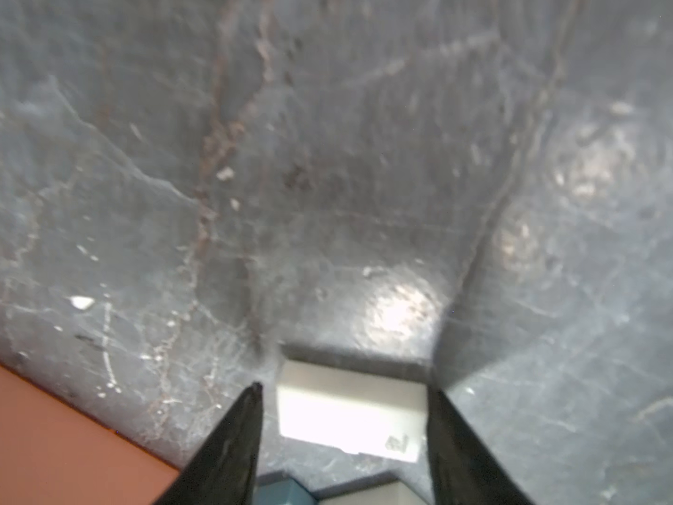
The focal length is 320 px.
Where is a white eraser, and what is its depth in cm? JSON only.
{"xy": [362, 413], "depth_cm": 9.5}
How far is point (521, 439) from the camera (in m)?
0.103
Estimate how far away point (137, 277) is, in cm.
9.8
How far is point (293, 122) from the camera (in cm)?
6.8
